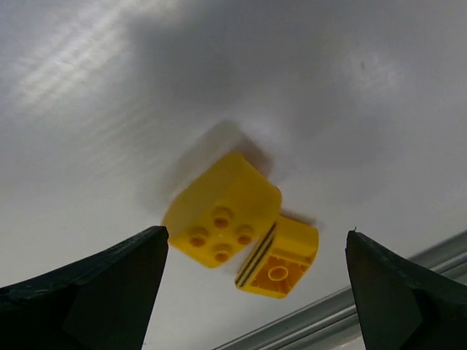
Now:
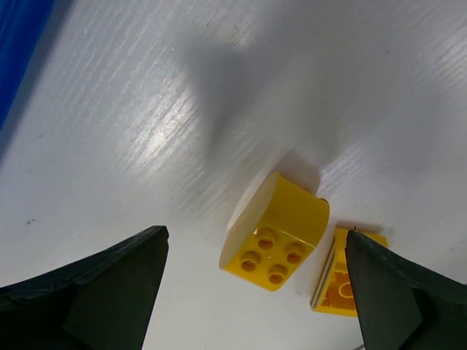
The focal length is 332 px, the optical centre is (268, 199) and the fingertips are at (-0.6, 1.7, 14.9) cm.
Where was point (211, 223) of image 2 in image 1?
[152, 192]
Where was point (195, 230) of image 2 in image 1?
[132, 196]
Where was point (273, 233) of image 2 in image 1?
[229, 213]
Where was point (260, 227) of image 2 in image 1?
[218, 206]
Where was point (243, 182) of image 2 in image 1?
[197, 157]
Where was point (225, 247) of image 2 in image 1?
[168, 218]
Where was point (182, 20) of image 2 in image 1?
out of view
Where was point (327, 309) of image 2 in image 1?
[254, 289]
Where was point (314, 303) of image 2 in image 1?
[242, 282]
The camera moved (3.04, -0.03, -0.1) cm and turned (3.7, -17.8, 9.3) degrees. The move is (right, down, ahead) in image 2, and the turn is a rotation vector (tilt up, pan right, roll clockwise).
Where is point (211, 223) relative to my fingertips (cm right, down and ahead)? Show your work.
Same point in image 1: (152, 192)
Lens distortion: small
Corrected for the turn = (152, 192) rotated by (-3.7, 17.8, -9.3) degrees = (261, 223)
Parallax in x = 261 - 211 = 50 px
Pixels from centre = 261 - 268 = -7 px
Depth = (focal length * move right - pixels from centre * move ahead) / parallax = (332 * 3.04 - (-7) * (-0.1)) / 50 = (1009.28 - 0.7) / 50 = 1008.58 / 50 = 20.2 cm
Right of the camera = (x - centre x) * depth / focal length = (211 - 268) * 20.2 / 332 = -3.5 cm
Down from the camera = (y - centre y) * depth / focal length = (223 - 199) * 20.2 / 332 = 1.5 cm
From the fingertips = (right, down, depth) - fingertips = (-3.5, 1.5, 20.2) - (-0.6, 1.7, 14.9) = (-2.9, -0.2, 5.3) cm
If I closed now, would that point be between the fingertips? no
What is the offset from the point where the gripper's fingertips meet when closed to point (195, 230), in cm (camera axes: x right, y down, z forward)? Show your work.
Same point in image 1: (132, 196)
Lens distortion: small
Corrected for the turn = (132, 196) rotated by (-3.7, 17.8, -9.3) degrees = (244, 229)
Parallax in x = 244 - 195 = 49 px
Pixels from centre = 244 - 268 = -24 px
Depth = (focal length * move right - pixels from centre * move ahead) / parallax = (332 * 3.04 - (-24) * (-0.1)) / 49 = (1009.28 - 2.4) / 49 = 1006.88 / 49 = 20.5 cm
Right of the camera = (x - centre x) * depth / focal length = (195 - 268) * 20.5 / 332 = -4.5 cm
Down from the camera = (y - centre y) * depth / focal length = (230 - 199) * 20.5 / 332 = 1.9 cm
From the fingertips = (right, down, depth) - fingertips = (-4.5, 1.9, 20.5) - (-0.6, 1.7, 14.9) = (-3.9, 0.2, 5.6) cm
If I closed now, would that point be between the fingertips? no
